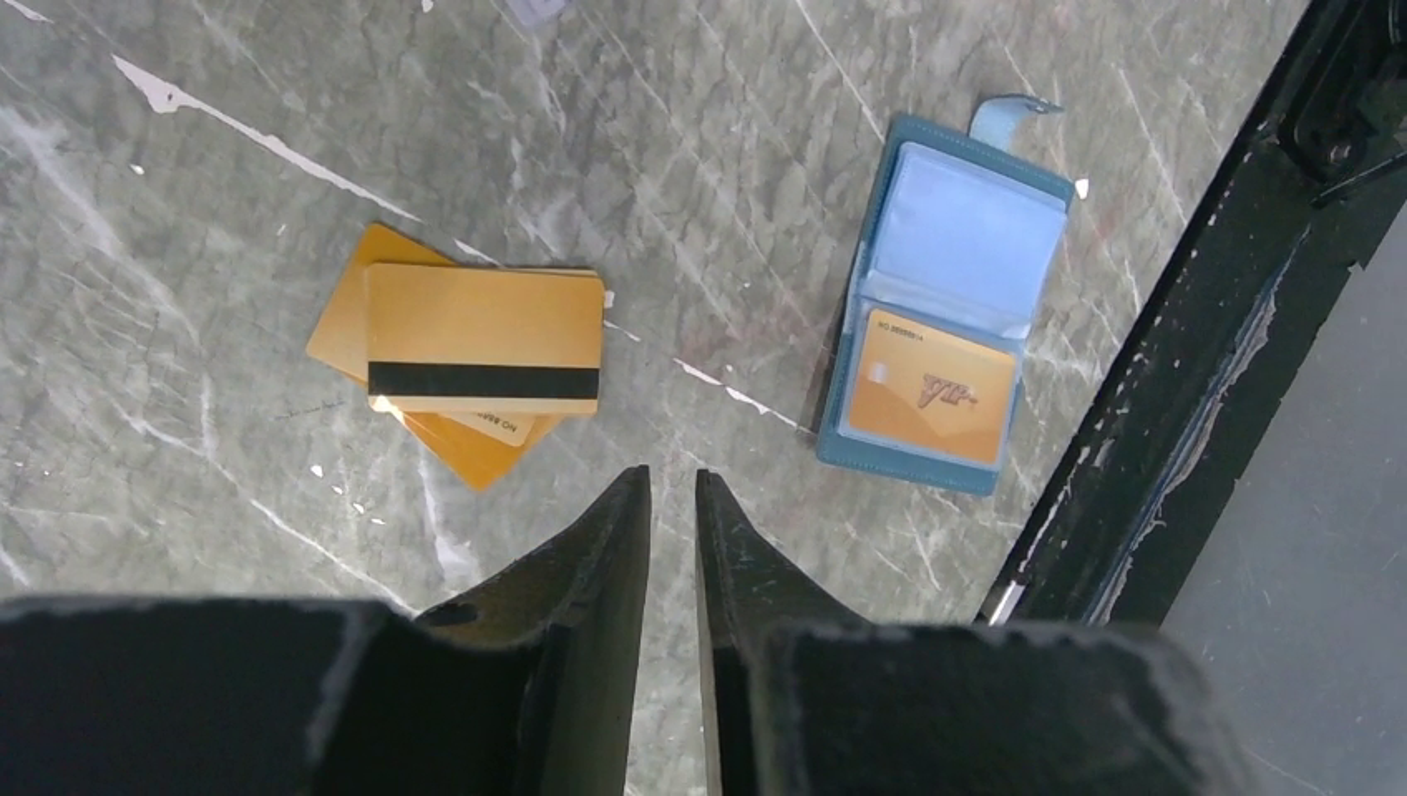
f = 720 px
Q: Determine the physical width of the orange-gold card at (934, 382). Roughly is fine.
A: 5 cm
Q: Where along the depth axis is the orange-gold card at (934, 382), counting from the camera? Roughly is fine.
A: 33 cm
